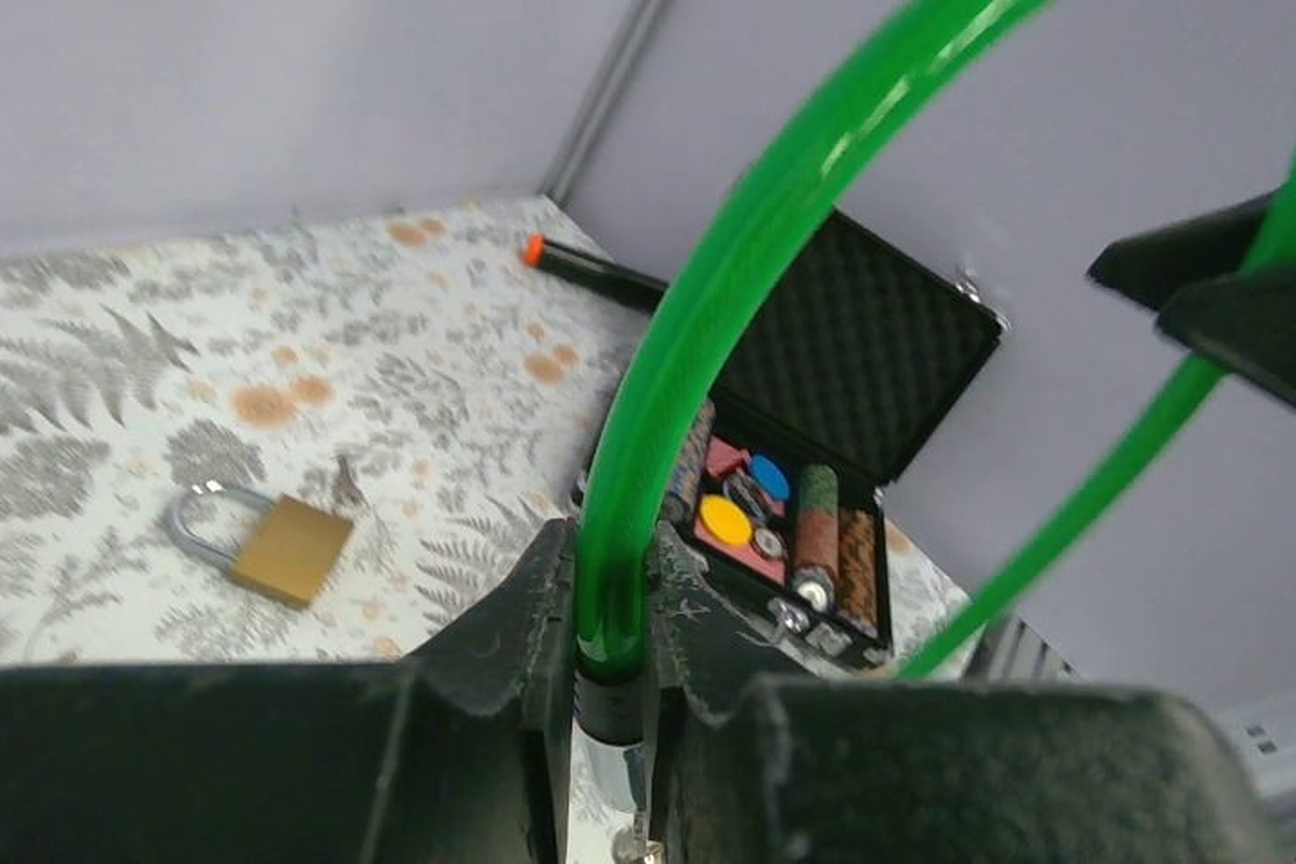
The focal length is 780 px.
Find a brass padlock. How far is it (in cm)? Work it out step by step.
Position in the image: (283, 562)
Edge pixels: (170, 503), (332, 568)
Size in pixels = √((332 − 170)² + (568 − 503)²) = 175 px
Real size ≈ 10.1 cm
Distance from the camera = focal length × real size / size in pixels = 780 × 10.1 / 175 = 45.0 cm
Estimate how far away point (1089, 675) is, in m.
0.817
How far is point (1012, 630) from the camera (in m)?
0.813
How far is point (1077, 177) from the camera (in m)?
0.685
